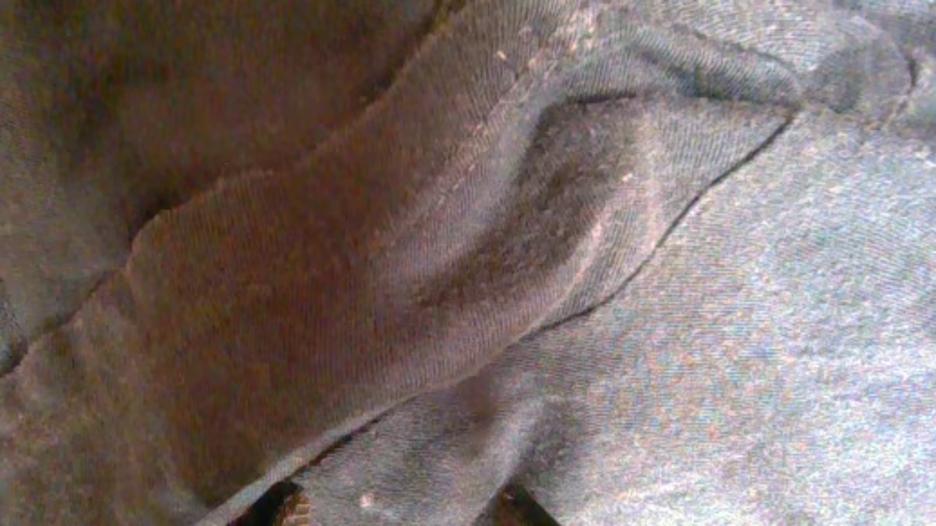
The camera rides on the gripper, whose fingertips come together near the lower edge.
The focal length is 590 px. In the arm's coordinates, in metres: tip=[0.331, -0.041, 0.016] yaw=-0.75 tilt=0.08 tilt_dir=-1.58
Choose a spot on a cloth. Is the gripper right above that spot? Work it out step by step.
Cloth: at (409, 243)
Going straight down, the gripper lands at: (397, 468)
Error right in the picture ≈ 0.002 m
Error up in the picture ≈ 0.042 m
Picture right, in the arm's axes = (cos(yaw), sin(yaw)) = (cos(-0.75), sin(-0.75)) = (0.732, -0.682)
Picture up, in the arm's axes = (-sin(yaw), cos(yaw)) = (0.682, 0.732)
Move = error right × picture right + error up × picture up = 0.002 × (0.732, -0.682) + 0.042 × (0.682, 0.732) = (0.030, 0.029) m
New position = tip + move = (0.331, -0.041) + (0.030, 0.029) = (0.361, -0.012) m
Length of the move = √(0.030² + 0.029²) = 0.042 m
Lined up (within 0.02 m)? 0.042 ≥ 0.02, so no
